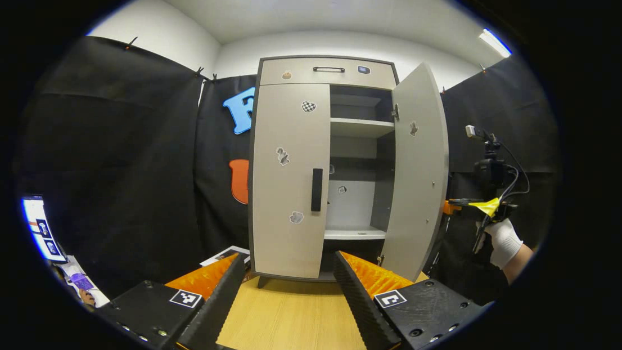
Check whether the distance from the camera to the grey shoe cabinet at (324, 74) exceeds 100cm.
no

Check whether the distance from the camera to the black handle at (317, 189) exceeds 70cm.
no

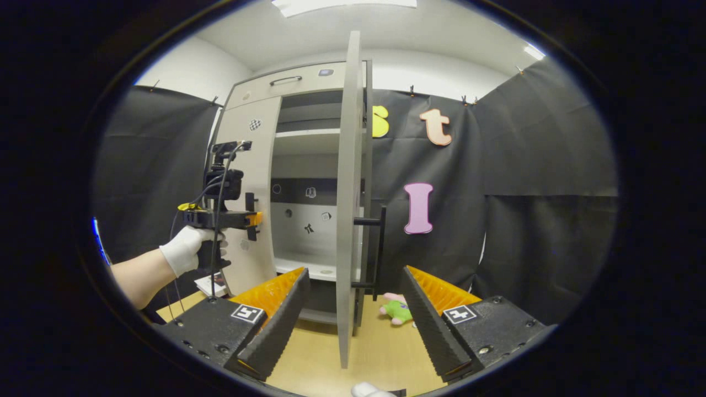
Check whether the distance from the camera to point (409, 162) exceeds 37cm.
yes

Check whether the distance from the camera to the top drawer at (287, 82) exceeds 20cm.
yes

